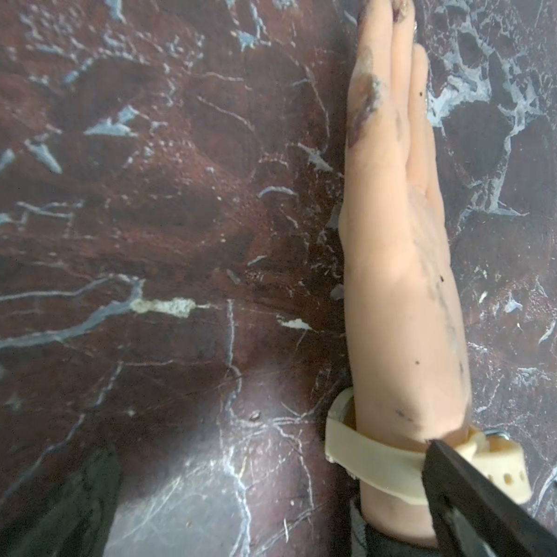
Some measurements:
In its own frame, the gripper should go toward the strap at (387,467) by 4.1 cm right and 1.6 cm down.
The along-axis distance from the fingertips to the strap at (387,467) works out to 0.6 cm.
